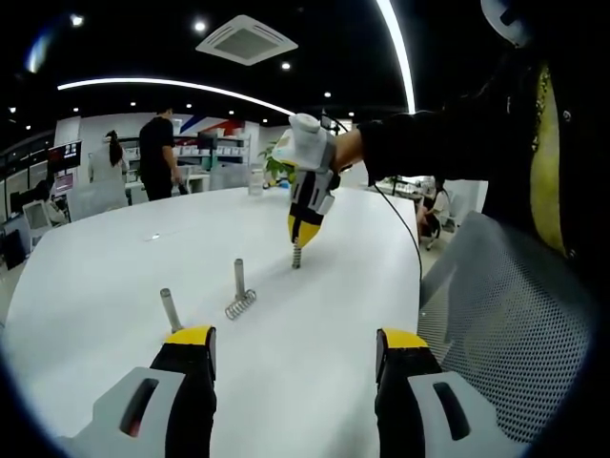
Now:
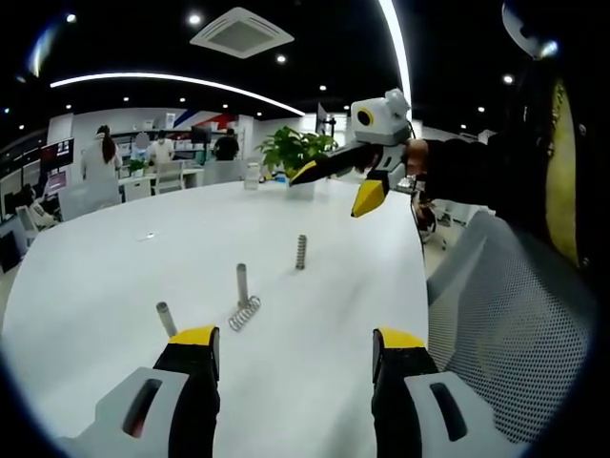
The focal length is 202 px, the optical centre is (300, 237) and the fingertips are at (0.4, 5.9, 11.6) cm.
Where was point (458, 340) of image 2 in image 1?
[448, 335]
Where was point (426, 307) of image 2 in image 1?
[418, 304]
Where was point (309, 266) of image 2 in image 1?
[305, 265]
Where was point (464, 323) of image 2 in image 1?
[454, 319]
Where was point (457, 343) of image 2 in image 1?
[447, 339]
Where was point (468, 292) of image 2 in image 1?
[458, 289]
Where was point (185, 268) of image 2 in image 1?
[188, 265]
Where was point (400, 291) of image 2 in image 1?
[393, 289]
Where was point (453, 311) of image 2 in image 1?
[443, 307]
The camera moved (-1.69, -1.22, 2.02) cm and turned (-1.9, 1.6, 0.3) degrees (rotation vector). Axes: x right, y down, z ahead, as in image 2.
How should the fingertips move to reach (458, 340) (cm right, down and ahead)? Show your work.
Same point in image 1: (448, 335)
Lens distortion: too large to triangulate
Depth by eye ≈ 16.9 cm
Right of the camera ≈ 19.8 cm
Down from the camera ≈ 12.7 cm
From the fingertips = (right, down, depth) - fingertips = (19.8, 12.7, 16.9) - (0.4, 5.9, 11.6) = (19.4, 6.8, 5.3) cm
Would closing now pinch that exact spot? no
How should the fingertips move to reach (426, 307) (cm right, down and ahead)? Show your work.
Same point in image 1: (418, 304)
Lens distortion: too large to triangulate
Depth by eye ≈ 24.7 cm
Right of the camera ≈ 18.9 cm
Down from the camera ≈ 10.4 cm
From the fingertips = (right, down, depth) - fingertips = (18.9, 10.4, 24.7) - (0.4, 5.9, 11.6) = (18.5, 4.5, 13.1) cm
Would closing now pinch that exact spot? no
